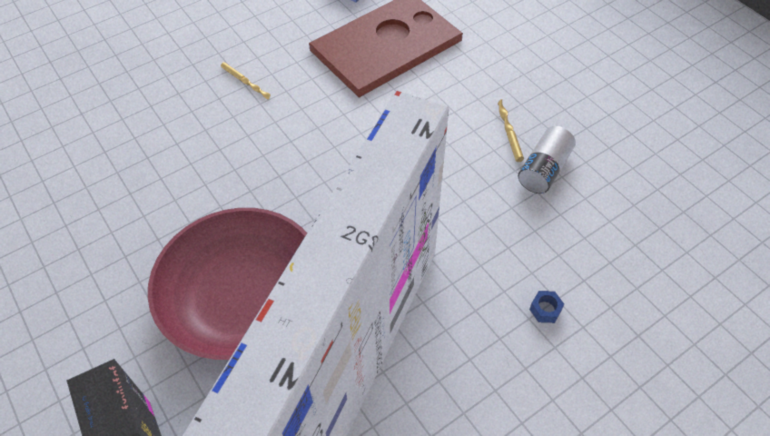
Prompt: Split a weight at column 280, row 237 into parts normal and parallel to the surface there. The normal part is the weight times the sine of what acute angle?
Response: 46°

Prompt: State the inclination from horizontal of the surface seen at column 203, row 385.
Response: 0°

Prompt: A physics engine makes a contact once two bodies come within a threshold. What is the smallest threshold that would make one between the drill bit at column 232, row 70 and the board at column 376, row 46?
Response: 5.9 cm

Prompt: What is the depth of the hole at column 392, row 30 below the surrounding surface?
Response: 0.6 cm

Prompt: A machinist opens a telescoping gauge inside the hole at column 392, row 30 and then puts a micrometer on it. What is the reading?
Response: 3.1 cm

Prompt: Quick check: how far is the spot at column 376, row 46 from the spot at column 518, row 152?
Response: 16.5 cm

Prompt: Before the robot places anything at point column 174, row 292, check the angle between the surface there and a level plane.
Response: 40°

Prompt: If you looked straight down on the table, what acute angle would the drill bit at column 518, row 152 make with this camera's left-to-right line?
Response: 81°

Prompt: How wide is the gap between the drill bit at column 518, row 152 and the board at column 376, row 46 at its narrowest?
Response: 7.9 cm

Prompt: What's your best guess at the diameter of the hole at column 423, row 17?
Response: 1.8 cm

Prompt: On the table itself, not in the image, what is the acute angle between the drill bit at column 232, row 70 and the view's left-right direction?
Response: 42°

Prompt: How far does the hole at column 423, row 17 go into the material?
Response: 0.4 cm

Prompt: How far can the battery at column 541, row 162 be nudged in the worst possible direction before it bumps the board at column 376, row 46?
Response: 13.2 cm

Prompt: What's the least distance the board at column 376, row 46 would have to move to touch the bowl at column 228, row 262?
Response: 14.8 cm

